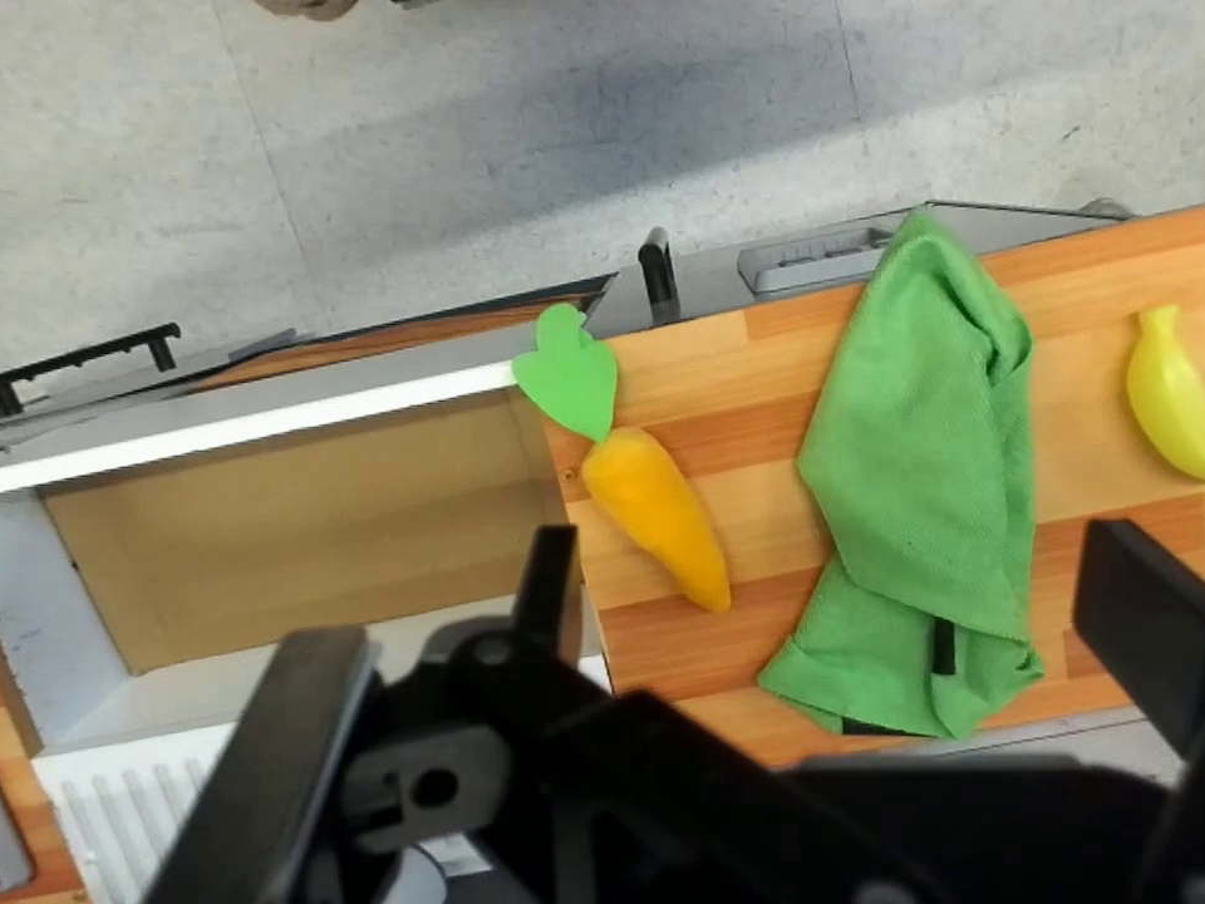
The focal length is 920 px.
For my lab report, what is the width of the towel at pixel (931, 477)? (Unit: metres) about 0.117 metres
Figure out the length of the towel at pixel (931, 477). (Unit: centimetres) about 24.7 centimetres
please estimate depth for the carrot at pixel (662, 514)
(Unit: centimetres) about 44.2 centimetres
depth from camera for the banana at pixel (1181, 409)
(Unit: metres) about 0.423 metres
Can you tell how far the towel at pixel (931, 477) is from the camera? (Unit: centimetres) about 44.4 centimetres
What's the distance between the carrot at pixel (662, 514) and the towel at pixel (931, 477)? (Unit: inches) about 5.2 inches
